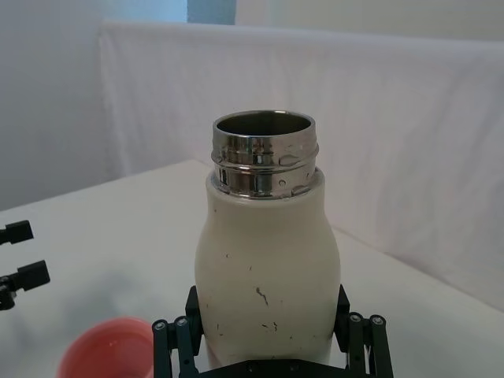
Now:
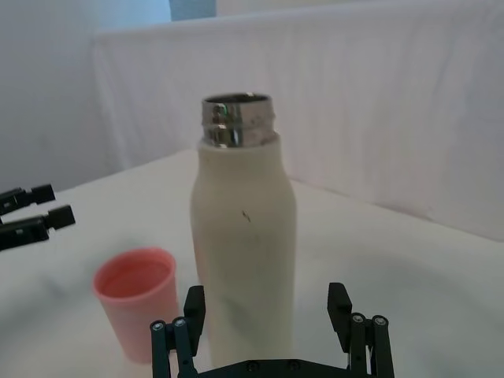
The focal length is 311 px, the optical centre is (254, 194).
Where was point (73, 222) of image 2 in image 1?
[48, 280]
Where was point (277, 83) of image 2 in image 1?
[296, 108]
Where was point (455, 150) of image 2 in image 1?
[490, 215]
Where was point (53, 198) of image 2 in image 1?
[30, 237]
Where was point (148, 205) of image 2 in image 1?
[142, 226]
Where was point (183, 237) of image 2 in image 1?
[176, 275]
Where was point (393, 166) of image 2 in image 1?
[414, 218]
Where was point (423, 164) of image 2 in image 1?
[449, 222]
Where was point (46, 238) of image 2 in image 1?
[11, 305]
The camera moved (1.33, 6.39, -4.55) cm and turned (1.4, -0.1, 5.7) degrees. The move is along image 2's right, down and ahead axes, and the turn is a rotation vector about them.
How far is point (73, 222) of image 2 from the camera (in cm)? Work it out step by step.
Match in image 1: (48, 280)
Lens distortion: small
Corrected for the turn = (48, 280) rotated by (-1.4, 0.1, -5.7) degrees = (57, 308)
Parallax in y = 308 - 222 = 86 px
Pixels from centre = 308 - 194 = 114 px
Depth = (focal length · move down - pixels from centre · move ahead) / parallax = (311 · 6.39 - 114 · (-4.55)) / 86 = (1987.29 - (-518.7)) / 86 = 2505.99 / 86 = 29.1 cm
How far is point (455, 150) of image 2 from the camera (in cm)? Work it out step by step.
Match in image 1: (490, 215)
Lens distortion: small
Corrected for the turn = (490, 215) rotated by (-1.4, 0.1, -5.7) degrees = (492, 199)
Parallax in y = 199 - 150 = 49 px
Pixels from centre = 199 - 194 = 5 px
Depth = (focal length · move down - pixels from centre · move ahead) / parallax = (311 · 6.39 - 5 · (-4.55)) / 49 = (1987.29 - (-22.75)) / 49 = 2010.04 / 49 = 41.0 cm
